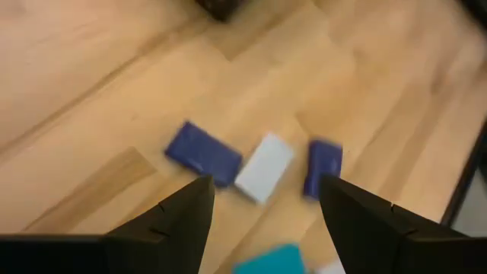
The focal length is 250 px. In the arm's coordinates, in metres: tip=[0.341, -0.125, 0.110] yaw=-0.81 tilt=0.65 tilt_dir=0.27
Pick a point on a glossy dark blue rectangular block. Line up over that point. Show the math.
Glossy dark blue rectangular block: at (195, 149)
Going straight down, the gripper lands at: (211, 188)
Gap right in the image ≈ -0.017 m
Gap up in the image ≈ 0.033 m
Image right, in the arm's axes = (cos(yaw), sin(yaw)) = (cos(-0.81), sin(-0.81)) = (0.689, -0.724)
Image up, in the arm's axes = (-sin(yaw), cos(yaw)) = (0.724, 0.689)
Move = gap right × image right + gap up × image up = -0.017 × (0.689, -0.724) + 0.033 × (0.724, 0.689) = (0.012, 0.035) m
Goal = tip + move = (0.341, -0.125) + (0.012, 0.035) = (0.353, -0.090) m
Distance to move = √(0.012² + 0.035²) = 0.037 m
Lined up already (within 0.02 m)? 0.037 ≥ 0.02, so no
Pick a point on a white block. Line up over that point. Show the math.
White block: at (261, 173)
Going straight down, the gripper lands at: (211, 188)
Gap right in the image ≈ 0.044 m
Gap up in the image ≈ 0.012 m
Image right, in the arm's axes = (cos(yaw), sin(yaw)) = (cos(-0.81), sin(-0.81)) = (0.689, -0.724)
Image up, in the arm's axes = (-sin(yaw), cos(yaw)) = (0.724, 0.689)
Move = gap right × image right + gap up × image up = 0.044 × (0.689, -0.724) + 0.012 × (0.724, 0.689) = (0.039, -0.024) m
Goal = tip + move = (0.341, -0.125) + (0.039, -0.024) = (0.380, -0.149) m
Distance to move = √(0.039² + (-0.024)²) = 0.046 m
Lined up already (within 0.02 m)? 0.046 ≥ 0.02, so no
